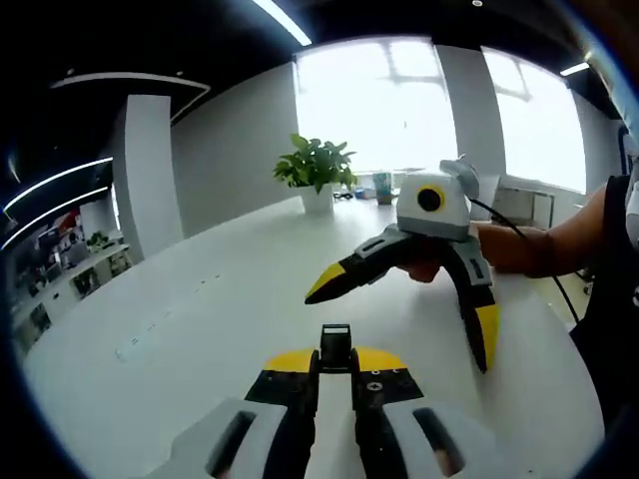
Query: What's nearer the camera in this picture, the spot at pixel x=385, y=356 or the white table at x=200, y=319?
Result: the spot at pixel x=385, y=356
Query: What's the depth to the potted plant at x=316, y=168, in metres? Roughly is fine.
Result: 0.81 m
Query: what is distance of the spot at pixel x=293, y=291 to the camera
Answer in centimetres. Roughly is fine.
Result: 33 cm
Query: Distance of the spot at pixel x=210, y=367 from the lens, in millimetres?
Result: 182 mm
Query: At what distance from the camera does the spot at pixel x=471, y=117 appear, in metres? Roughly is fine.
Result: 1.54 m
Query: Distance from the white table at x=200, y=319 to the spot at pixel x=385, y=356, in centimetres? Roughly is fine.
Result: 29 cm
